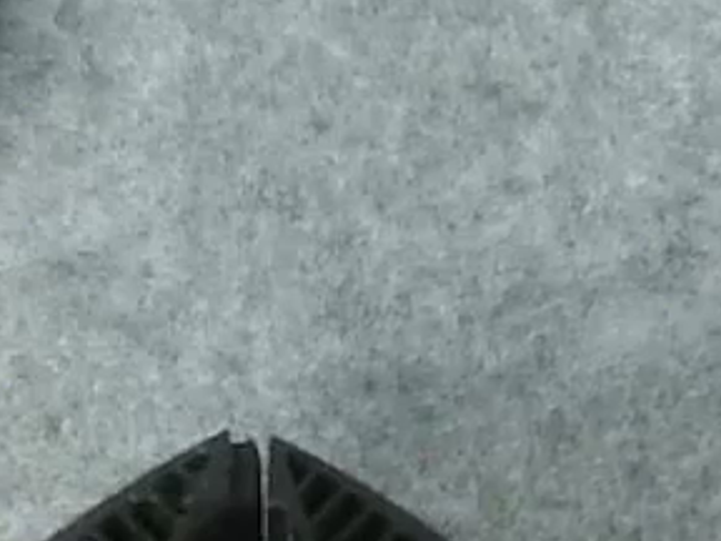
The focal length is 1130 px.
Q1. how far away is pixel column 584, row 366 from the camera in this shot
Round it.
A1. 14 centimeters

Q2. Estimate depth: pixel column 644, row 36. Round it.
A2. 15 centimeters

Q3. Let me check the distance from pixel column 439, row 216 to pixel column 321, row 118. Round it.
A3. 2 centimeters

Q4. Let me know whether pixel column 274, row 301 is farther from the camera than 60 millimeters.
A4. Yes

